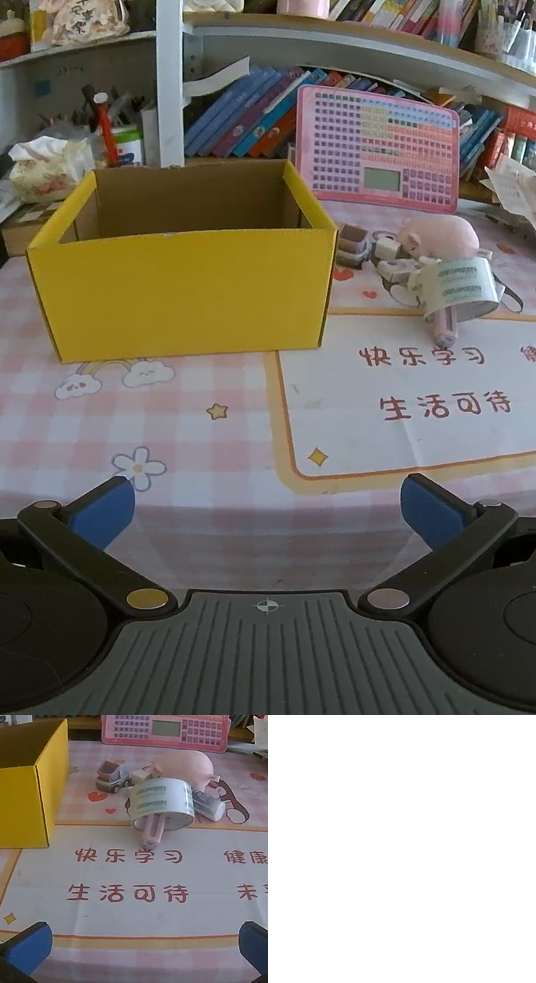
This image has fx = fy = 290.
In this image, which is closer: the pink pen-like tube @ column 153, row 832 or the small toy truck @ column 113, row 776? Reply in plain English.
It's the pink pen-like tube.
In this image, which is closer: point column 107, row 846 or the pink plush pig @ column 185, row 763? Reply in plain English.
It's point column 107, row 846.
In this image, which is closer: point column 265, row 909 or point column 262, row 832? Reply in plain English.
It's point column 265, row 909.
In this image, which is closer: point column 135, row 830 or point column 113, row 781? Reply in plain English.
It's point column 135, row 830.
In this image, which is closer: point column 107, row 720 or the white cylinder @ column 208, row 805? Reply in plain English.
It's the white cylinder @ column 208, row 805.
